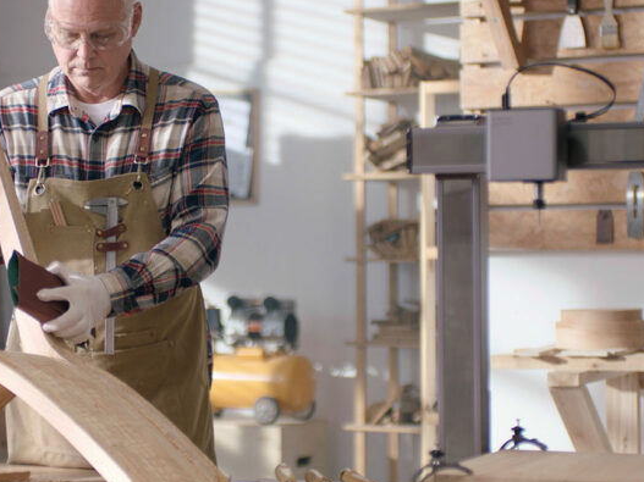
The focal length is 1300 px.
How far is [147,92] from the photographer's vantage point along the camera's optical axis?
235cm

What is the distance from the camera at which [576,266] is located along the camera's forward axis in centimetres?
402

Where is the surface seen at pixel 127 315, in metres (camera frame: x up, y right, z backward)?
(-0.13, -0.34, -2.25)

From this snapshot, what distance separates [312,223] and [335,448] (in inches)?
47.0

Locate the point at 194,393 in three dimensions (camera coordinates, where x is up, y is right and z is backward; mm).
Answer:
(-285, -237, -2417)

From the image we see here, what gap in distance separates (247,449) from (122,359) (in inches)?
167

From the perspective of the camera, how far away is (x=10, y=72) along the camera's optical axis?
7.82 meters

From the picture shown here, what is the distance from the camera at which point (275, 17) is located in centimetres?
716

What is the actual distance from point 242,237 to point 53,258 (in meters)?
4.87

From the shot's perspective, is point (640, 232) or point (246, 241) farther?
point (246, 241)

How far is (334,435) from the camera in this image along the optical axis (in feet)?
22.7

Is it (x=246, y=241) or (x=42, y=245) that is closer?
(x=42, y=245)

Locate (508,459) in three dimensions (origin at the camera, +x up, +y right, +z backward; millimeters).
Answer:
(-232, 197, -1404)

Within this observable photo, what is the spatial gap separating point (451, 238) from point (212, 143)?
0.97m

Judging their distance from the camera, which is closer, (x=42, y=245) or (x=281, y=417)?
(x=42, y=245)

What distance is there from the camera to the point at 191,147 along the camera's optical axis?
7.66 feet

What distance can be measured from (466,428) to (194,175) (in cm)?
102

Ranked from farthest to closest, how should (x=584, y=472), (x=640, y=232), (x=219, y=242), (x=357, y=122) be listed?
(x=357, y=122)
(x=640, y=232)
(x=219, y=242)
(x=584, y=472)

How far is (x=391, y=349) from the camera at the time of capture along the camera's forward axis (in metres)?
6.61

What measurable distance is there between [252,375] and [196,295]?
4.08 metres

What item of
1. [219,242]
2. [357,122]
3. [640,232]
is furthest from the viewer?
[357,122]

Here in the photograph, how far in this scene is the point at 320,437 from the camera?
674 centimetres

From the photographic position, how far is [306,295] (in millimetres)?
6994
